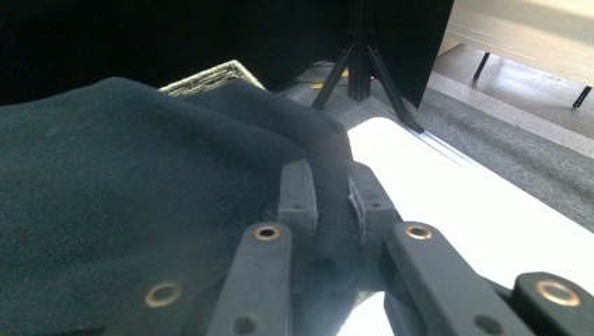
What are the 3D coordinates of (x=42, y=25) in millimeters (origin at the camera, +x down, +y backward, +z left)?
(-373, -797, 669)

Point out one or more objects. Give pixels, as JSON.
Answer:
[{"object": "cloth", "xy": [140, 182]}]

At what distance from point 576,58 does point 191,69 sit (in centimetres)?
133.4

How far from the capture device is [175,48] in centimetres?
102.6

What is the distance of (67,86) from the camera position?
920mm

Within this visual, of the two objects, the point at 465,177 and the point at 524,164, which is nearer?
the point at 465,177

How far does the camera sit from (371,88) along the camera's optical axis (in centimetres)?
158.2

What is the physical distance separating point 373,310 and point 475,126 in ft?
4.262

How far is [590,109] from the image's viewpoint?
4.156ft

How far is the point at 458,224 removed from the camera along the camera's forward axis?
329mm

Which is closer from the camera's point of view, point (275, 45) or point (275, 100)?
point (275, 100)

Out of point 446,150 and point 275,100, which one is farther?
point 446,150

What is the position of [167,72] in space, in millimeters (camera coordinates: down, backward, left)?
(-334, -1063, 453)

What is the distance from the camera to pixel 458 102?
56.14 inches

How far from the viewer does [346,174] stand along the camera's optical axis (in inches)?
4.15

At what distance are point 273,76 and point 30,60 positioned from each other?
2.726ft

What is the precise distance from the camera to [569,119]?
4.115 feet

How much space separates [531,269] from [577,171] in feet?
3.696
